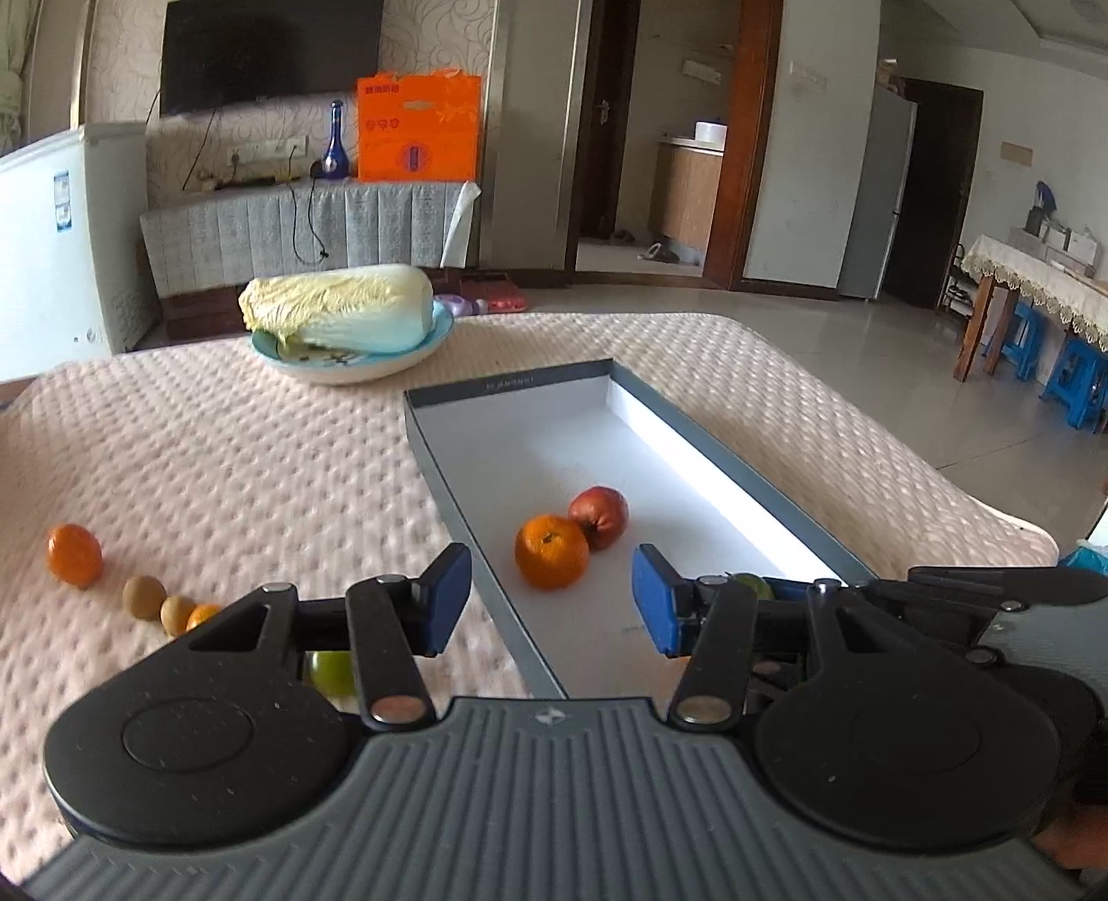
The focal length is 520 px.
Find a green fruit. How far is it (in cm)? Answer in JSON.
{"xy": [329, 667], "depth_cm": 18.7}
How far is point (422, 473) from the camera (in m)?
0.335
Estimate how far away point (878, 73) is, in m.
2.096
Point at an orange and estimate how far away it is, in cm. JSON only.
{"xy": [552, 549], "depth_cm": 25.0}
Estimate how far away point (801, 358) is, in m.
2.016
